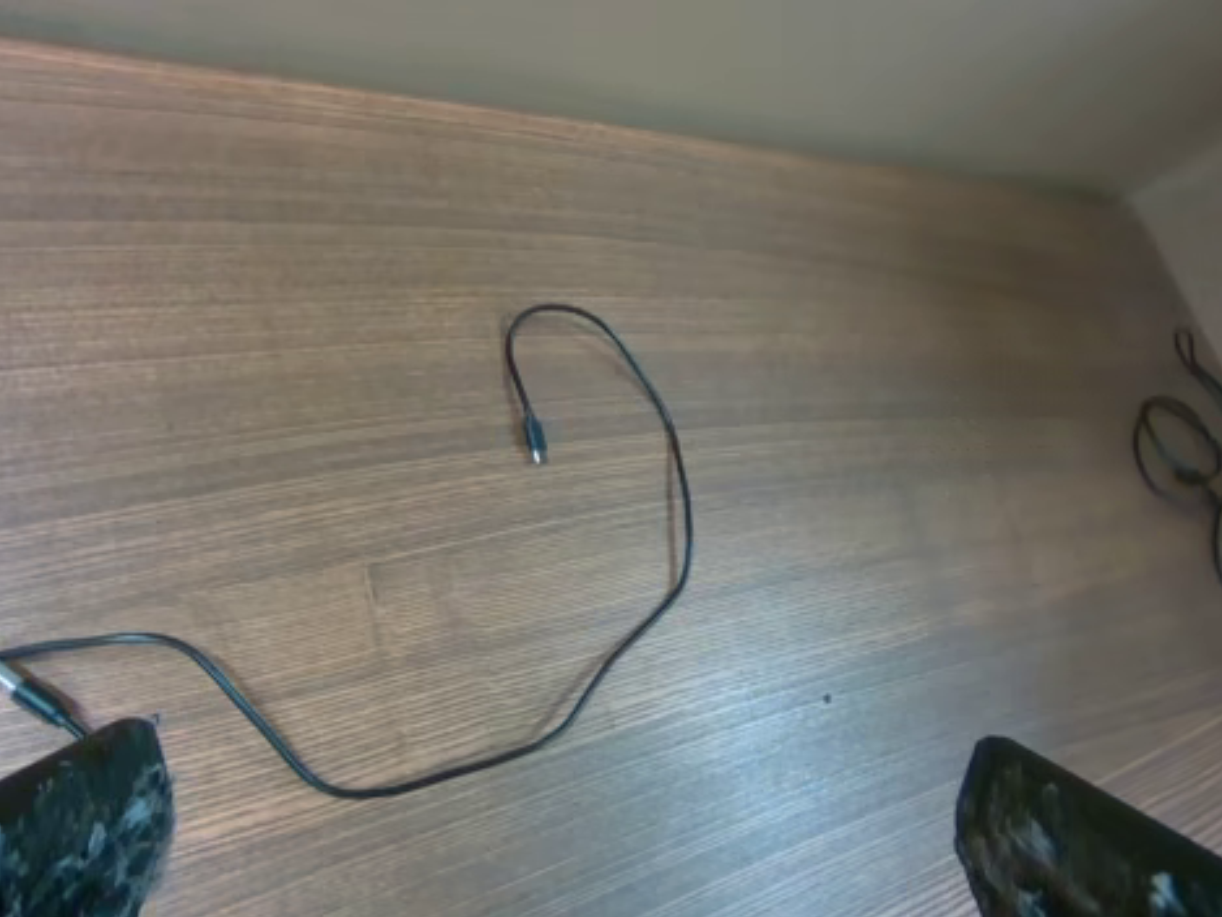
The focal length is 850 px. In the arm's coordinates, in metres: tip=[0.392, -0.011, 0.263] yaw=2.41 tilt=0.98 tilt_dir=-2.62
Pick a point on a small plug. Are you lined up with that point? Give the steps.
Small plug: pixel (32, 694)
Where the gripper would land, going straight down: (264, 842)
Offset right in the picture ≈ -0.090 m
Offset up in the picture ≈ 0.046 m
Picture right, in the arm's axes = (cos(yaw), sin(yaw)) = (cos(2.41), sin(2.41)) = (-0.744, 0.668)
Picture up, in the arm's axes = (-sin(yaw), cos(yaw)) = (-0.668, -0.744)
Move = offset right · picture right + offset up · picture up = -0.090 · (-0.744, 0.668) + 0.046 · (-0.668, -0.744) = (0.036, -0.094) m
Target = tip + move = (0.392, -0.011) + (0.036, -0.094) = (0.428, -0.105) m
Distance to move = √(0.036² + (-0.094)²) = 0.101 m
Lined up (within 0.02 m)? 0.101 ≥ 0.02, so no
